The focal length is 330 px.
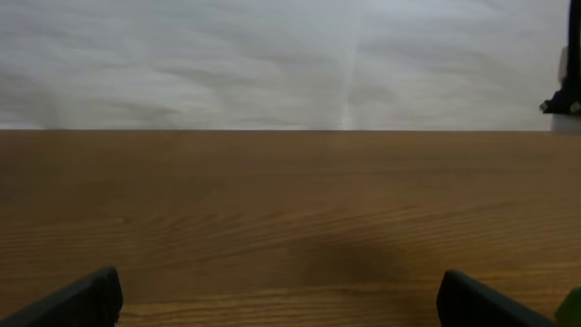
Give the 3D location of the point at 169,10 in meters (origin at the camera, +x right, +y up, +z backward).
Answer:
(-0.195, 0.246, -0.524)

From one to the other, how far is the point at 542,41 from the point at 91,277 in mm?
868

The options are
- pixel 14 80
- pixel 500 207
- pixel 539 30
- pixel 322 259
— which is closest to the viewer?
pixel 322 259

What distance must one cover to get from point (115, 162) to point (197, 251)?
243 mm

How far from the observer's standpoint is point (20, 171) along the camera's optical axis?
1.466ft

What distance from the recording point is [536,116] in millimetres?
781

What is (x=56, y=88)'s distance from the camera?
21.39 inches

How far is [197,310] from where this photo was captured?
0.941 feet

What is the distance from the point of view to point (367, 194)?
486 millimetres

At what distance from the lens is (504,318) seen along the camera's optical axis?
7.0 cm

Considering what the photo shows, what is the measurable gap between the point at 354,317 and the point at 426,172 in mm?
336

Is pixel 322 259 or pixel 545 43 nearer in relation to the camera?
pixel 322 259

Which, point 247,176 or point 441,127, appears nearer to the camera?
point 247,176

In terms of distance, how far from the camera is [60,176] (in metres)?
0.446

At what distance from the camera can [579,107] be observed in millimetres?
203

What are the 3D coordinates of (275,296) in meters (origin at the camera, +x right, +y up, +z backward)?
(-0.015, -0.126, -0.309)

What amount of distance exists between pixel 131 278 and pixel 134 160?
0.809ft
